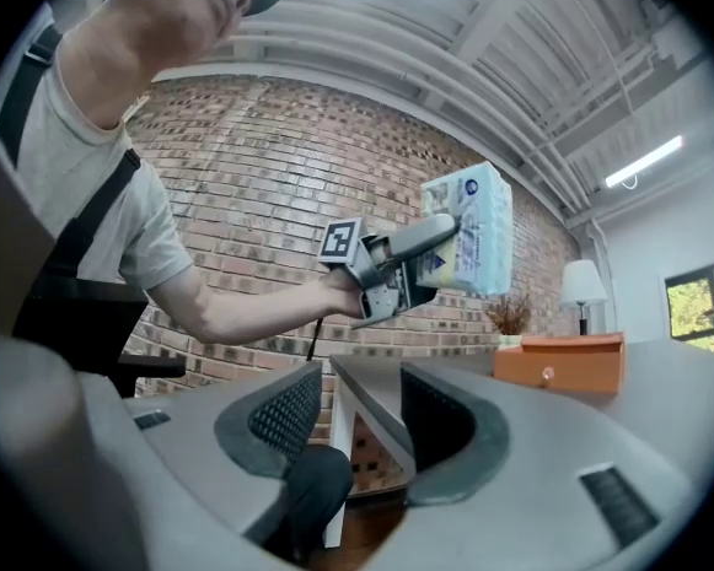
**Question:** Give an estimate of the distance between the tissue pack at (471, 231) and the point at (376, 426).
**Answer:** 25.4 cm

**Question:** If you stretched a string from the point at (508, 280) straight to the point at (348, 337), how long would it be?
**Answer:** 52.6 cm

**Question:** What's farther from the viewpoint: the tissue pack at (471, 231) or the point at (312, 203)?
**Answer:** The point at (312, 203)

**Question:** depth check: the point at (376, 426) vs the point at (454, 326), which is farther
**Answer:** The point at (454, 326)

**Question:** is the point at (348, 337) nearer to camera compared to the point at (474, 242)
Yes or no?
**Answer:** No

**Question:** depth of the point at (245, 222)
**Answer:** 58.2 cm

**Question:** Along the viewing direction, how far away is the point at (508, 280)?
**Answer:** 16.2 cm

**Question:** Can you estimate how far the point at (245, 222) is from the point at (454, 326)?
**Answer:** 94.0 cm

